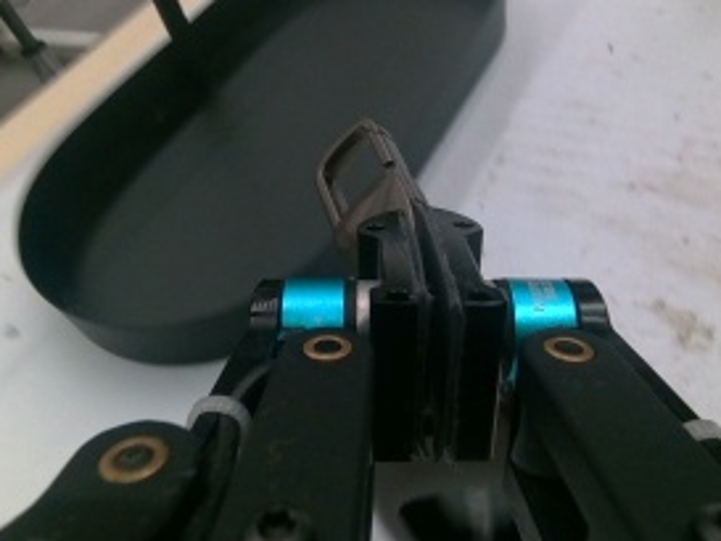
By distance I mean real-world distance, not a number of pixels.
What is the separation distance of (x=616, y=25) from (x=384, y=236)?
257 mm

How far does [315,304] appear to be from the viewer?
0.09m

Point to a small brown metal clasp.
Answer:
(365, 180)

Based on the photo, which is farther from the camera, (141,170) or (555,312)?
(141,170)

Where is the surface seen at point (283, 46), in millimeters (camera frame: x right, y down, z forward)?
(-45, -133, 335)

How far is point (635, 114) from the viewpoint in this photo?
254mm

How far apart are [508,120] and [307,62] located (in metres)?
0.12

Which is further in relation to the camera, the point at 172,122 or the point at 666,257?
the point at 172,122

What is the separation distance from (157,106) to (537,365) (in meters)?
0.28

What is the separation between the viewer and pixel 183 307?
0.765 ft

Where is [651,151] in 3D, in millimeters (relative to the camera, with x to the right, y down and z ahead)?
(123, -51, 240)

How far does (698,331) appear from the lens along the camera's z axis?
0.626 feet

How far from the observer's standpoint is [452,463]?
91mm

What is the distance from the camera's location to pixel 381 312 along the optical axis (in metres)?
0.09

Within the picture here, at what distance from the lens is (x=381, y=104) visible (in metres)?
0.29

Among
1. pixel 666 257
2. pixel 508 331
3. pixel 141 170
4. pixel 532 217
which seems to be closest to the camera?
pixel 508 331

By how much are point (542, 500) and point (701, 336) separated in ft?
0.47

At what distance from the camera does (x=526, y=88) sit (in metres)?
0.28
